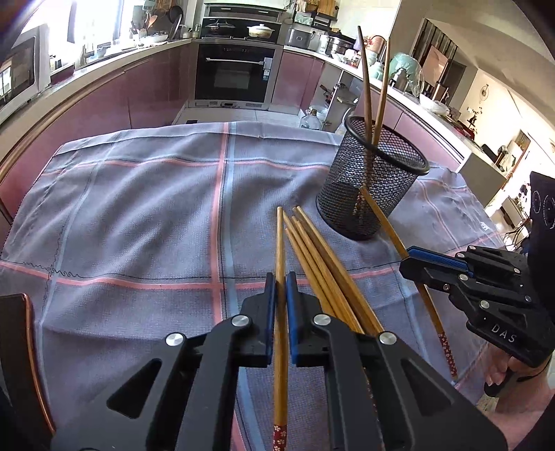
[request] What margin of depth does pixel x=318, y=137 have over pixel x=238, y=283? I need it in meters.
[reply] Roughly 0.167 m farther from the camera.
[request] closer one? pixel x=256, y=210 / pixel x=273, y=105
[reply] Pixel x=256, y=210 is closer to the camera.
[request] Distance of pixel x=214, y=220 from camera < 0.074 m? (yes/no)
[reply] No.
[request] Range to pixel x=244, y=257? I need it in meters.
[reply] I'd say 0.166 m.
[request] Quick one: depth of pixel x=425, y=337? I need it in meters.
[reply] About 0.149 m from the camera.
